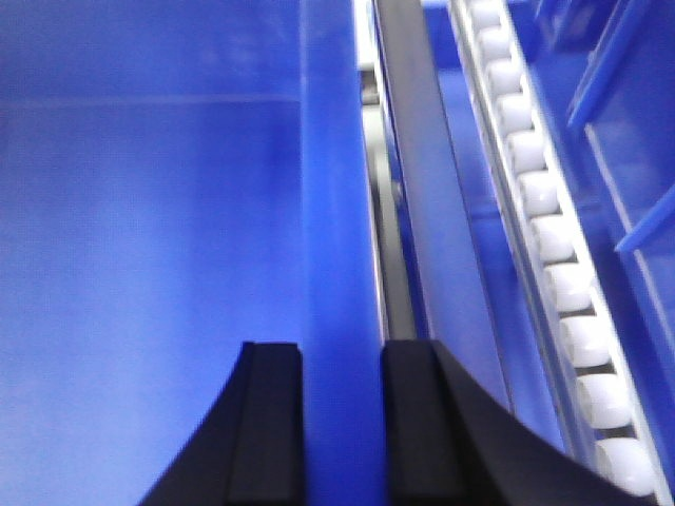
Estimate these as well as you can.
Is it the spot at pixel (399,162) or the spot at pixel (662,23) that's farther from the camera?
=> The spot at pixel (399,162)
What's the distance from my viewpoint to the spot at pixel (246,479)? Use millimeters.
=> 72 mm
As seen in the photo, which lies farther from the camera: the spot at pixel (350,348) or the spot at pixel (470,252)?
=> The spot at pixel (470,252)
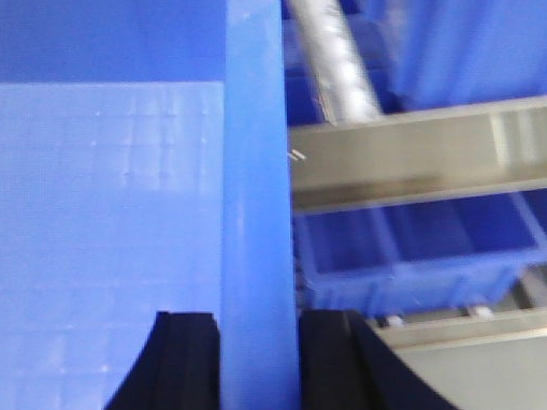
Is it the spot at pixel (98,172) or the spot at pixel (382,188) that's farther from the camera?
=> The spot at pixel (382,188)
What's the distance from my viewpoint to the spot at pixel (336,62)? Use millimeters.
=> 443 mm
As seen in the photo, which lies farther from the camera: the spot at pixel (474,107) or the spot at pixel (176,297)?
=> The spot at pixel (474,107)
